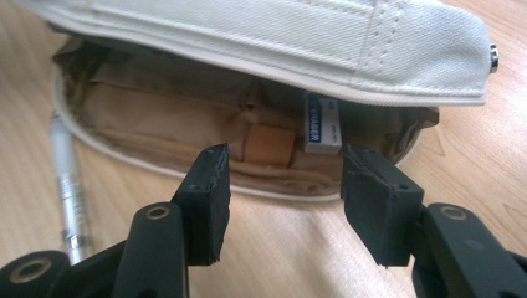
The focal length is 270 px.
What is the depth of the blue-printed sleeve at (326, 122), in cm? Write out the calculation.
Actual span ~ 2.0 cm
Edges: (305, 122), (339, 122)
Span in pixels = 339 - 305 = 34 px
Distance from the camera = focal length * actual span / span in pixels = 270 * 2.0 / 34 = 15.9 cm
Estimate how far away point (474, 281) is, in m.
0.05
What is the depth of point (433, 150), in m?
0.16
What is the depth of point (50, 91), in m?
0.19
